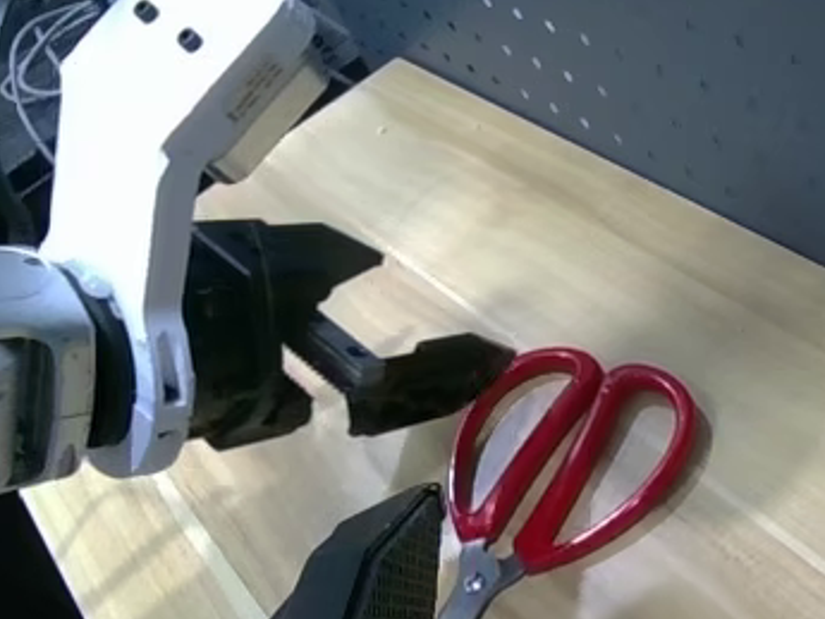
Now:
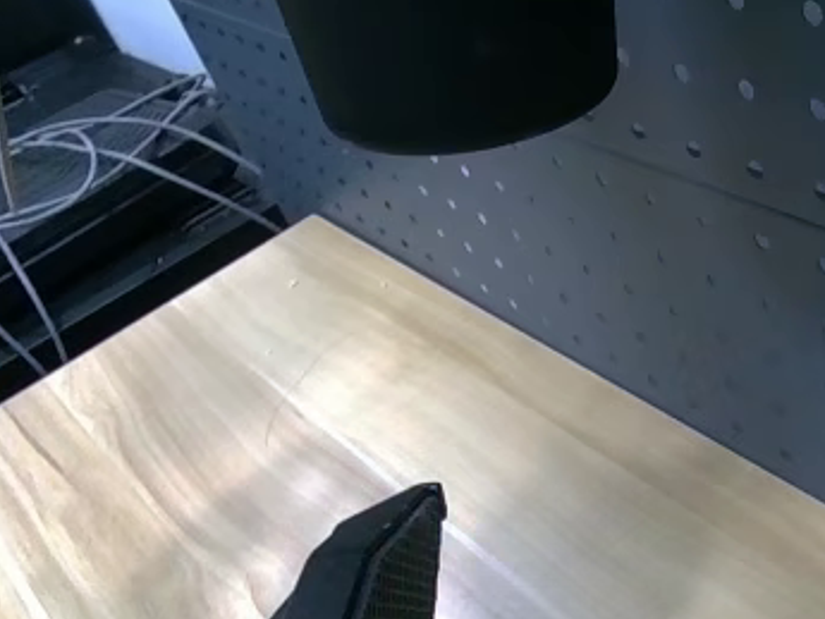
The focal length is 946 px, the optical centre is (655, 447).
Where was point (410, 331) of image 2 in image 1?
[506, 174]
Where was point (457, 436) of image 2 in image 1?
[564, 280]
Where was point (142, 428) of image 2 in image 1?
hidden
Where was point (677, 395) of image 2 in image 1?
[802, 228]
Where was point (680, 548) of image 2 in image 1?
[811, 390]
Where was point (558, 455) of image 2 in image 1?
[672, 296]
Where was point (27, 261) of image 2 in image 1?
hidden
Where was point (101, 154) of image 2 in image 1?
hidden
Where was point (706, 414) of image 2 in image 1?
out of view
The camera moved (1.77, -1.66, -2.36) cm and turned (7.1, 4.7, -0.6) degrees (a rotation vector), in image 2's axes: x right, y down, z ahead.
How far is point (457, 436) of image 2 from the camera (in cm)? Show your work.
Same point in image 1: (564, 280)
Lens distortion: small
Without the rotation = (564, 280) rotated by (-7.1, -4.7, 0.6) degrees = (488, 396)
Disparity in y = 396 - 436 = -40 px
Pixels from centre = 396 - 447 = -51 px
Depth = (focal length * move down - pixels from centre * move ahead) / disparity = (946 * (-1.66) - (-51) * (-2.36)) / (-40) = (-1570.36 - 120.36) / (-40) = -1690.72 / (-40) = 42.3 cm
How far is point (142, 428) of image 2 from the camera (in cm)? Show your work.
Same point in image 1: hidden, so can't triangulate
Depth ~ 47.1 cm
